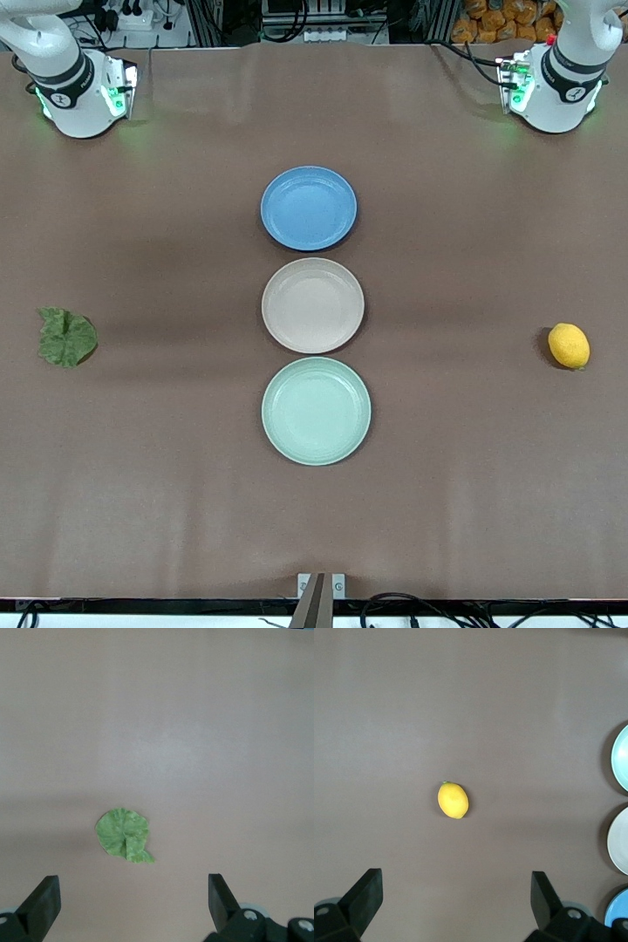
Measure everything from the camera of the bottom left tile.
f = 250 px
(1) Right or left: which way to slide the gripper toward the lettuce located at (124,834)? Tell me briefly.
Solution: Left!
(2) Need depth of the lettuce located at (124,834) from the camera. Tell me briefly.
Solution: It's about 54.5cm away.
